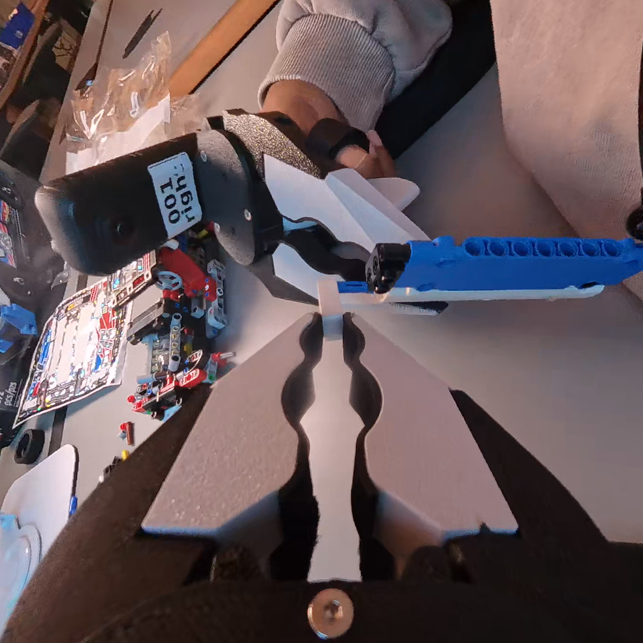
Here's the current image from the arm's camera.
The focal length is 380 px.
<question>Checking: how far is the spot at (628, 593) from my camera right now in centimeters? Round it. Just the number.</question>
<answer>5</answer>
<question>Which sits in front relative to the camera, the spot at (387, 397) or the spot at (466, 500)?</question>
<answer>spot at (466, 500)</answer>
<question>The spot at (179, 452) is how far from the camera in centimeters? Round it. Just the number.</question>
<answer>8</answer>
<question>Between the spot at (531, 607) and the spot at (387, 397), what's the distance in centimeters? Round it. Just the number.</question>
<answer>5</answer>
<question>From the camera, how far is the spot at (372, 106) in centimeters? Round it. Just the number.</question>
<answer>26</answer>
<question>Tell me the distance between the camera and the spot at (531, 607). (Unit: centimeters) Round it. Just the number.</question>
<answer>5</answer>
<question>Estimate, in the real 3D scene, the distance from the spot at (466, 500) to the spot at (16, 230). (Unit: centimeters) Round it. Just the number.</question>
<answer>74</answer>
